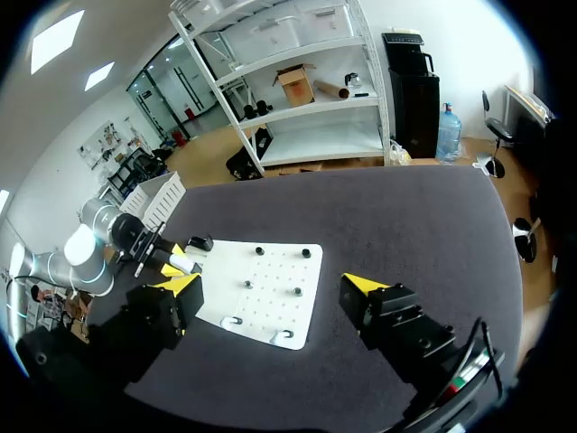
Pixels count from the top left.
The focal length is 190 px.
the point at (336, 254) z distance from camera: 0.28 m.
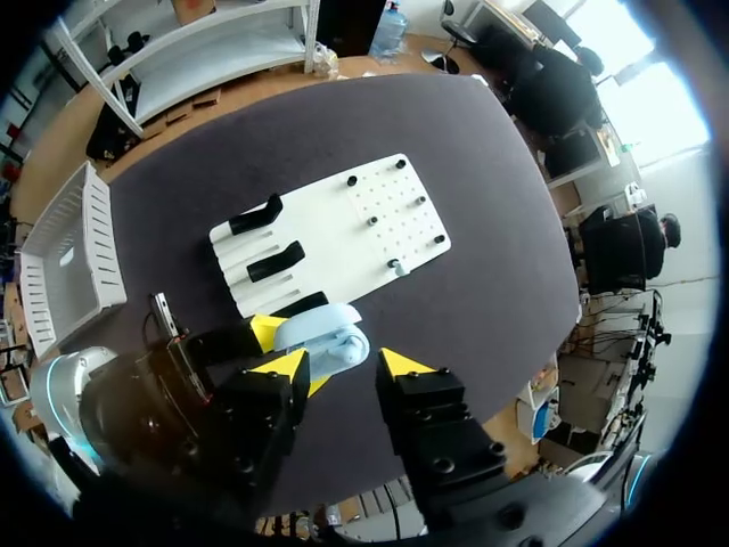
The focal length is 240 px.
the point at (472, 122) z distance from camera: 0.38 m.
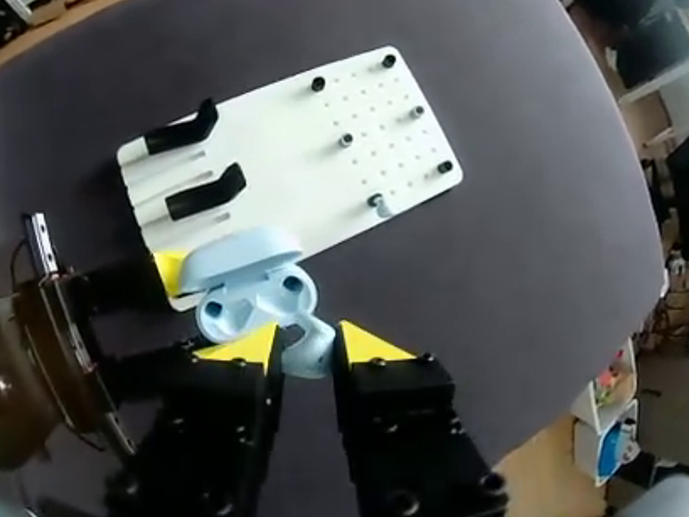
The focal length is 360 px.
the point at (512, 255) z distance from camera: 0.36 m.
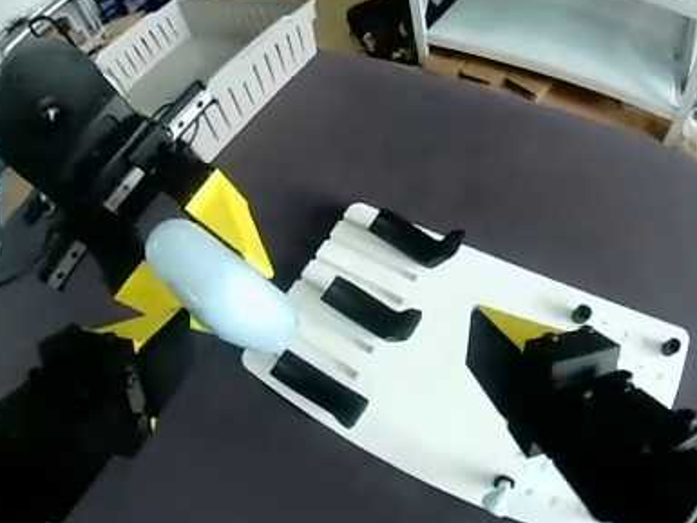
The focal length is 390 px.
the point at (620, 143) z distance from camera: 0.29 m.
